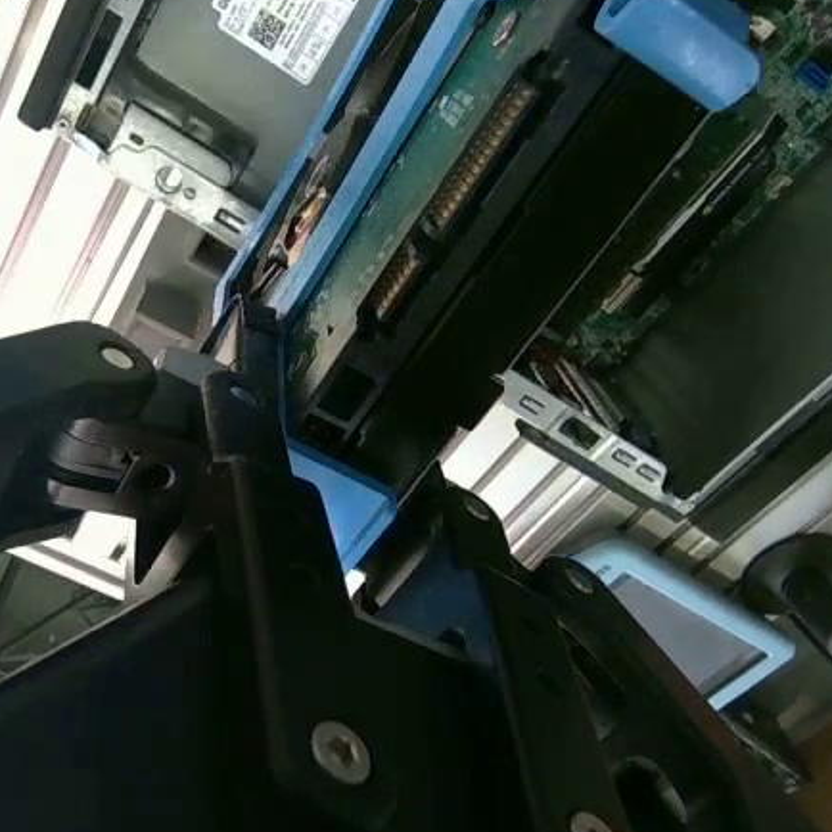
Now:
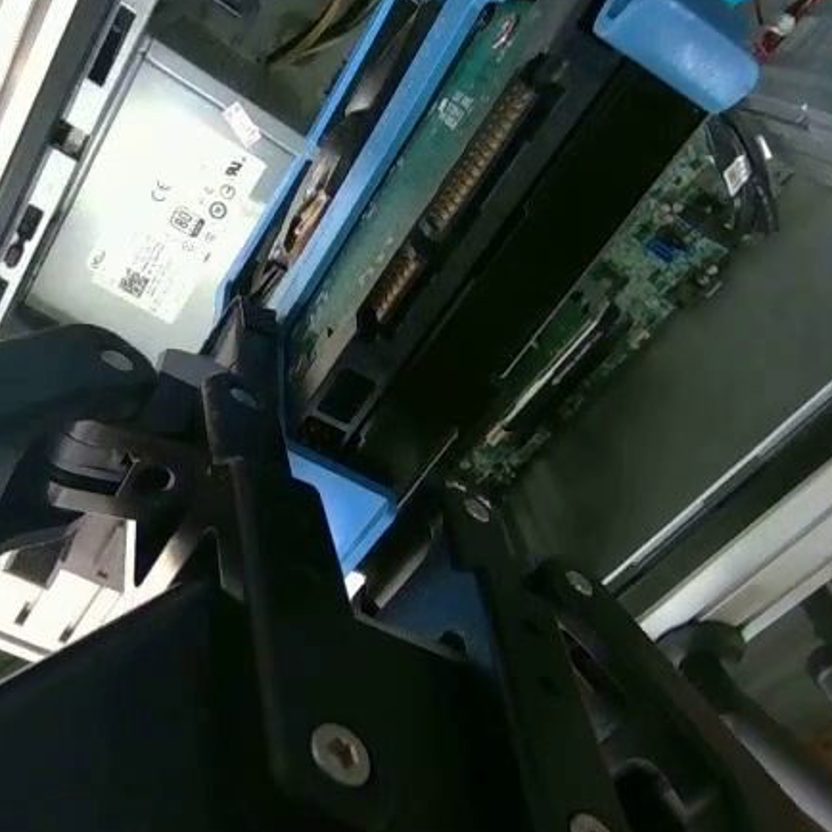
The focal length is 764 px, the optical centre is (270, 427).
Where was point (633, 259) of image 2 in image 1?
[779, 90]
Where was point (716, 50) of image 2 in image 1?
moved
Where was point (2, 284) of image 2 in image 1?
[113, 19]
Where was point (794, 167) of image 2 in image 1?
out of view
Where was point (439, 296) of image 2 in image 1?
moved
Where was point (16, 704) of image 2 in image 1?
on the gripper
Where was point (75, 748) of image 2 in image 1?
on the gripper
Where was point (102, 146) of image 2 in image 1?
out of view
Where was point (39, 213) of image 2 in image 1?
out of view
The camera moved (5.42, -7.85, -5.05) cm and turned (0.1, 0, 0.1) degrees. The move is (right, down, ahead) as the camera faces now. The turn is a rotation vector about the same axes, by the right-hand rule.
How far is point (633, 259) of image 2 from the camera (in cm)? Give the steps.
Match in image 1: (779, 90)
Lens distortion: small
Corrected for the turn = (779, 90) rotated by (-0.1, 0, -0.1) degrees = (778, 91)
Parallax in y = 91 - 259 = -168 px
Pixels from centre = 91 - 427 = -336 px
Depth = (focal length * move down - pixels from centre * move ahead) / parallax = (764 * (-7.85) - (-336) * (-5.05)) / (-168) = (-5997.4 - 1696.8) / (-168) = -7694.2 / (-168) = 45.8 cm
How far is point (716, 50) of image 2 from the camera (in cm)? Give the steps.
Match in image 1: it moved, so can't triangulate
Estimated depth ≈ 9.2 cm
